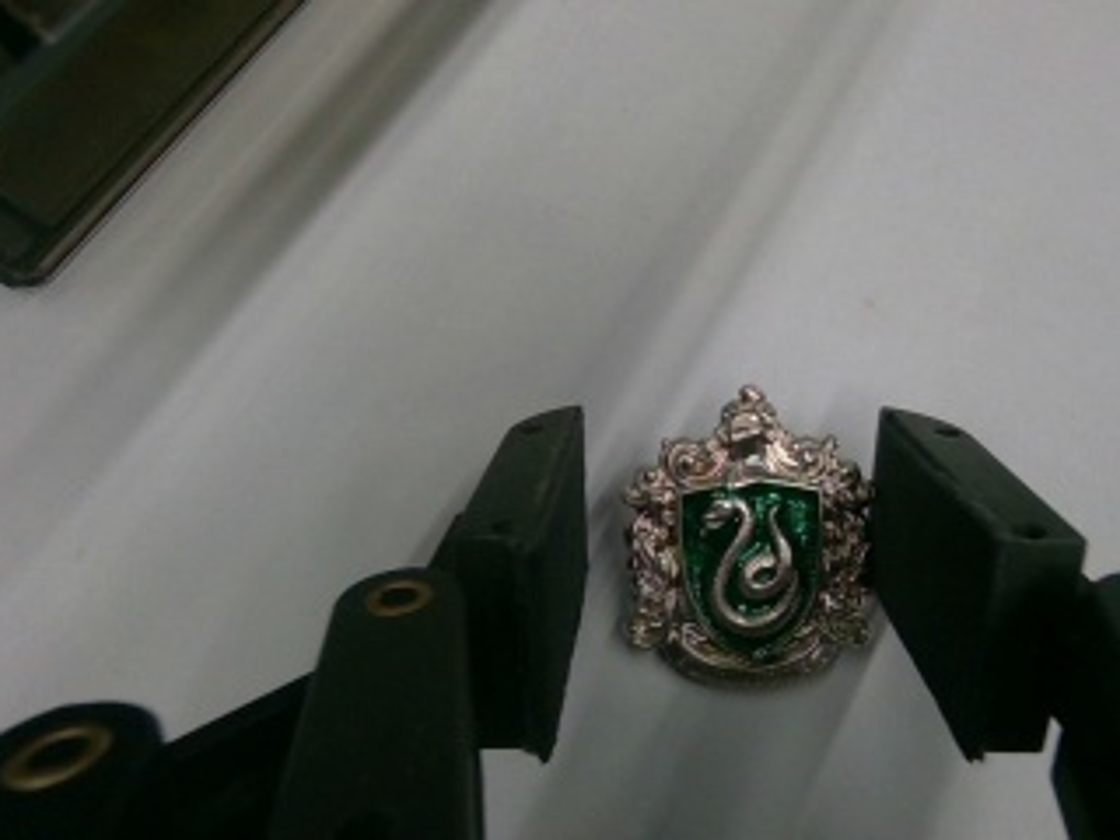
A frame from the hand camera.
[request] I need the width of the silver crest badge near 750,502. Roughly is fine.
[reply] 3 cm
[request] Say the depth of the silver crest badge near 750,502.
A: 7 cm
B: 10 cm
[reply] B
